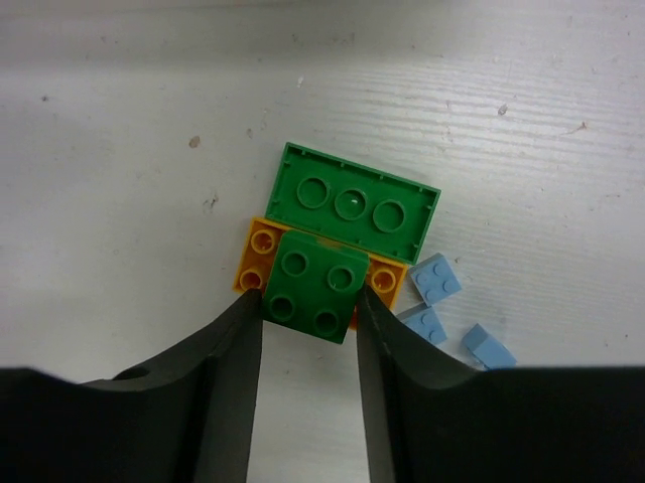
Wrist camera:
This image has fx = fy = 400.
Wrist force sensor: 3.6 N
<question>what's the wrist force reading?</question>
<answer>The wrist force sensor reads 3.6 N.</answer>
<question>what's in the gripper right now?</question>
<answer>a green toy brick</answer>
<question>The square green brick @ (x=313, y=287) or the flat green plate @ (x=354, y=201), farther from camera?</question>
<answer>the flat green plate</answer>
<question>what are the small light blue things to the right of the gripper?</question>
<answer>small toy building bricks</answer>
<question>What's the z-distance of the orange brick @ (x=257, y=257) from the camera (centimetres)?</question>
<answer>15.8 cm</answer>
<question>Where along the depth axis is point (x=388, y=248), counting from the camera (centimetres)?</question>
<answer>16.1 cm</answer>
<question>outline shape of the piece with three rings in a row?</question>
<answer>rectangular</answer>
